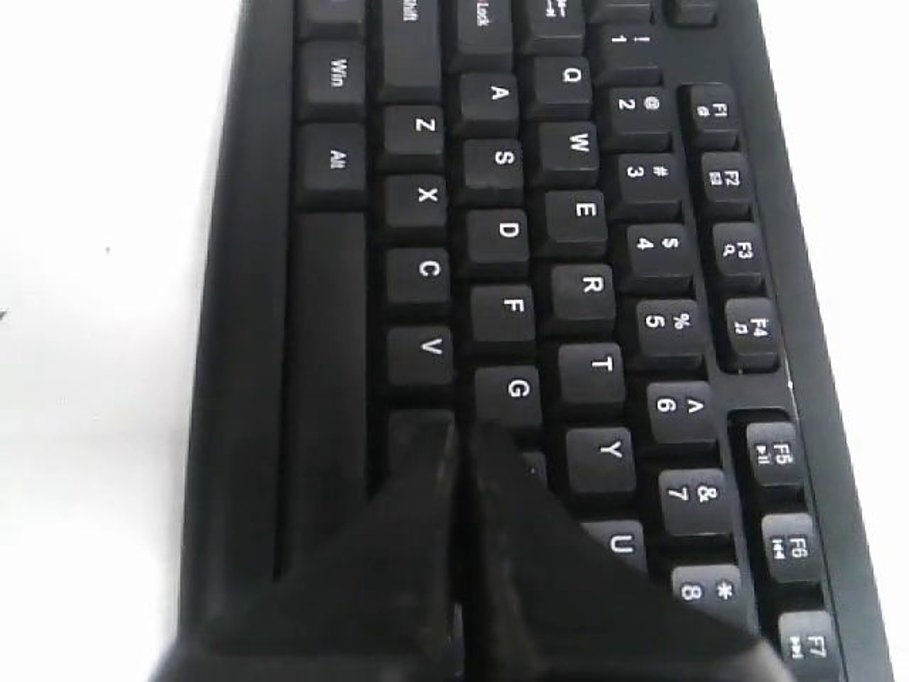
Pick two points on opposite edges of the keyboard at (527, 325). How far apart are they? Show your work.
Actual size ~ 14.5 cm
Opposite edges: (204, 308), (823, 342)
Size in pixels = sqrt((823 - 204)**2 + (342 - 308)**2) = 620 px
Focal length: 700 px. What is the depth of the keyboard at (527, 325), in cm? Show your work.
Distance = focal length * actual size / size in pixels = 700 * 14.5 / 620 = 16.4 cm
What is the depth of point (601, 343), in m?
0.16
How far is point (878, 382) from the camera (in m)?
0.18
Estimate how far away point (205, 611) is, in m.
0.14
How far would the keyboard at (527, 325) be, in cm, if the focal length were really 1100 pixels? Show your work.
Distance = focal length * actual size / size in pixels = 1100 * 14.5 / 620 = 25.7 cm
